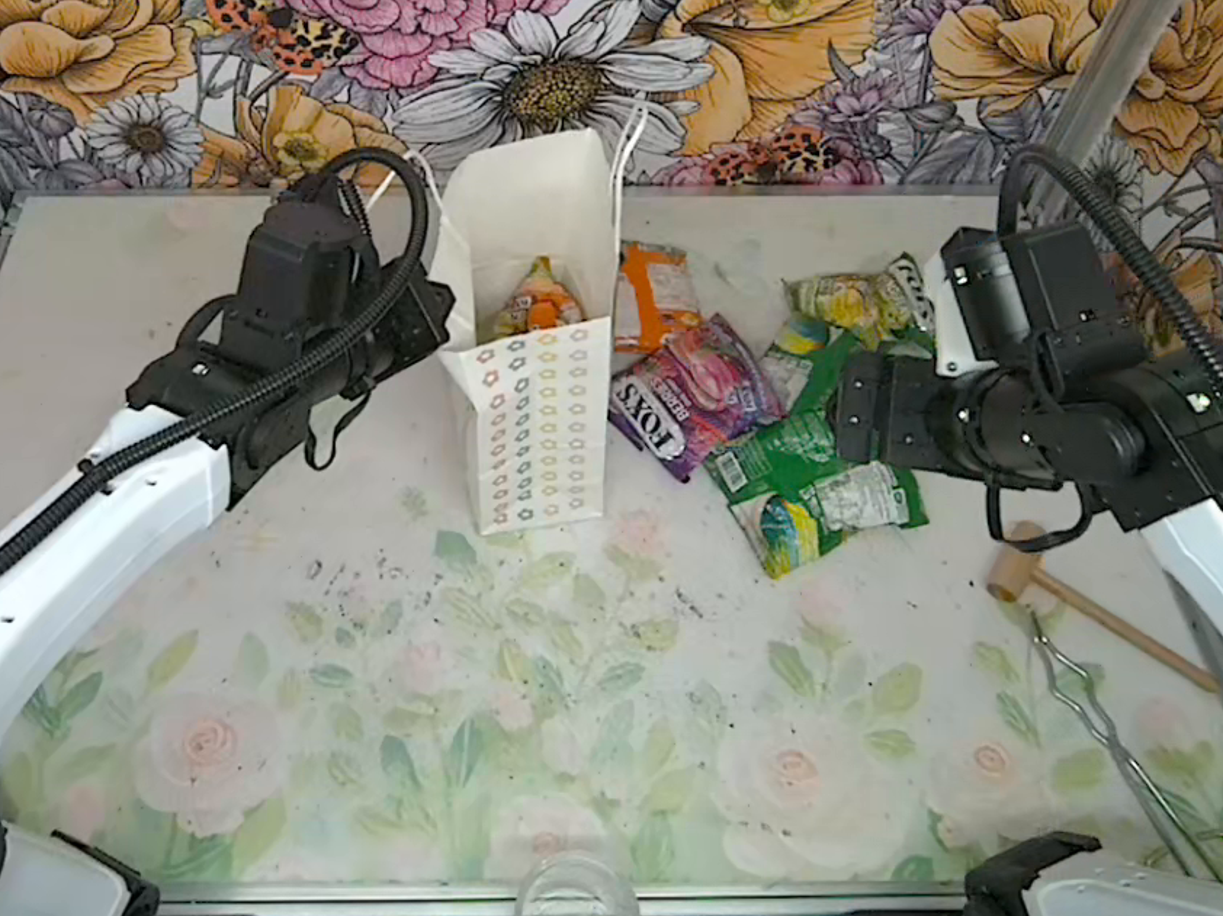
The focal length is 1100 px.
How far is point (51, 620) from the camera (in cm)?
47.9
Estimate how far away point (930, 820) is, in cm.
82.6
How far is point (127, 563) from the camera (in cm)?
52.3
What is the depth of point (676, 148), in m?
1.236
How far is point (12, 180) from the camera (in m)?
1.264
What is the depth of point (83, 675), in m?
0.893
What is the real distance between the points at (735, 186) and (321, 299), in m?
0.769
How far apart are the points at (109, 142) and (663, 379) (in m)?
0.660
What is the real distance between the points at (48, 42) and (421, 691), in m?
0.736
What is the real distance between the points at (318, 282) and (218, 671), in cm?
42.5
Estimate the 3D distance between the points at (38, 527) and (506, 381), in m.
0.377
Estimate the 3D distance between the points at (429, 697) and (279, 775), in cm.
12.8
